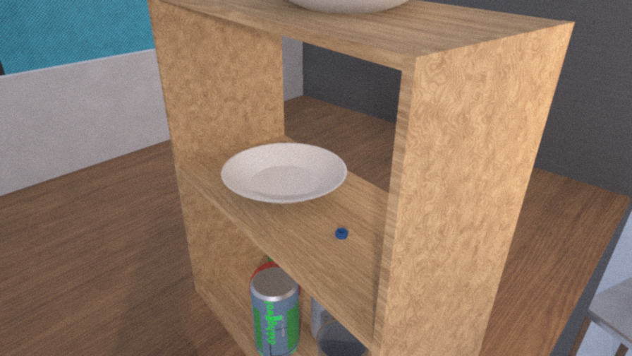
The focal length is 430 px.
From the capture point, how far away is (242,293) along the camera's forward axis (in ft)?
2.422

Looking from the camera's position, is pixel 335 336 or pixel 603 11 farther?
pixel 603 11

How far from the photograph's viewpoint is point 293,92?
163.6cm

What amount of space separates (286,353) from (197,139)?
1.092 ft

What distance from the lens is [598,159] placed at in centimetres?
106.1

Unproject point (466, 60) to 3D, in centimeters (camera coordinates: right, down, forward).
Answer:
(9.3, -7.3, 26.8)

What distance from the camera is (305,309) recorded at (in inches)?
27.92

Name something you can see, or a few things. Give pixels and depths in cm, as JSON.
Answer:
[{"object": "plate", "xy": [283, 172], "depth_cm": 60.9}, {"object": "can", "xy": [275, 312], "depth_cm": 57.3}, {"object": "nut", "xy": [341, 233], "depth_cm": 49.2}]

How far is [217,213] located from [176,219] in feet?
0.899

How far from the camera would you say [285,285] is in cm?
58.4

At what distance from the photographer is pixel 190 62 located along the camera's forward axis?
581mm

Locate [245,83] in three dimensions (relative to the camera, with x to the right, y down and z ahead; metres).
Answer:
(-0.105, -0.141, 0.648)

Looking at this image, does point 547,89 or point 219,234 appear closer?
point 547,89

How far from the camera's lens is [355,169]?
1149mm

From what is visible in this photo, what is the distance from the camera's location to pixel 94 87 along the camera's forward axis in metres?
1.093

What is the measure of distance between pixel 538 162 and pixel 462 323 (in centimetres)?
86.0

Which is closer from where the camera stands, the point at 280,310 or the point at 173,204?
the point at 280,310

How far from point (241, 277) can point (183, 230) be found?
21.0 cm
